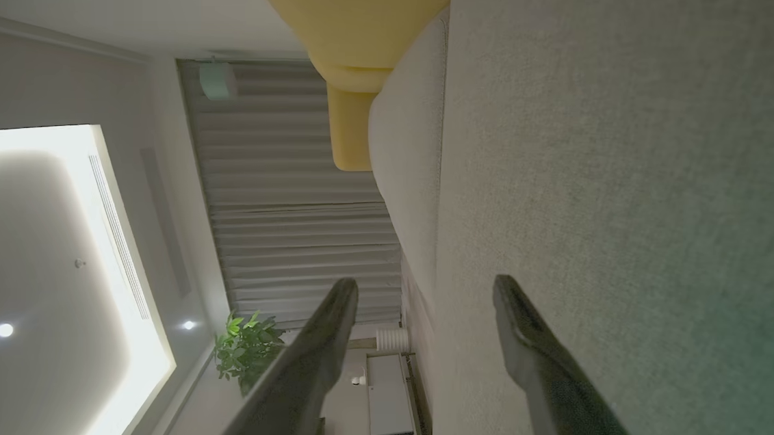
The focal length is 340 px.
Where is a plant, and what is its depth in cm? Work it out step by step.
Location: (248, 348)
Endpoints: (220, 377), (266, 319)
Apparent size = sqrt((266 - 220)^2 + (377 - 319)^2) = 74 px
Actual size ≈ 67.7 cm
Distance from the camera = focal length * actual size / apparent size = 340 * 67.7 / 74 = 311.1 cm
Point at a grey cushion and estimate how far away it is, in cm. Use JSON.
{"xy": [409, 102], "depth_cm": 64.8}
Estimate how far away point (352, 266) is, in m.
3.990
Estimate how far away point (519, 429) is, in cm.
19.5
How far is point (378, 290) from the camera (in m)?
4.154
